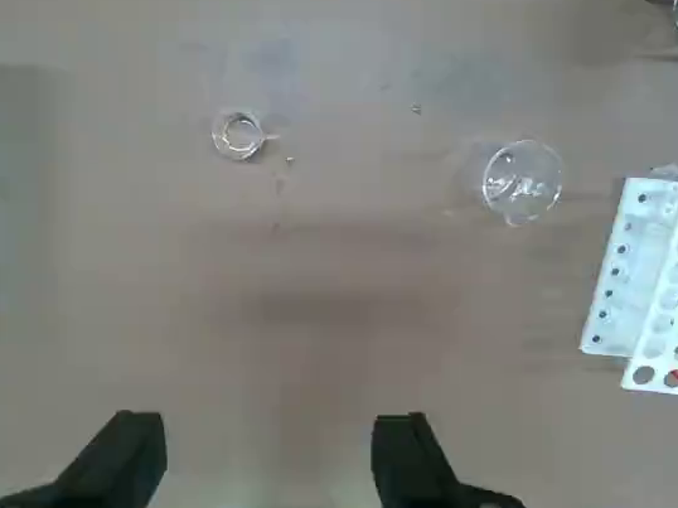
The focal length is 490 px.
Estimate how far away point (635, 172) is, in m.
0.555
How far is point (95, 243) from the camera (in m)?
0.595
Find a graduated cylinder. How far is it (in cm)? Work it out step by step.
Location: (521, 180)
Edge pixels: (493, 210), (552, 150)
Apparent size = sqrt((552 - 493)**2 + (210 - 150)**2) = 84 px
Real size ~ 9.2 cm
Depth = focal length * real size / apparent size = 490 * 9.2 / 84 = 53.7 cm
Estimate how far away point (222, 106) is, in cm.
54.7
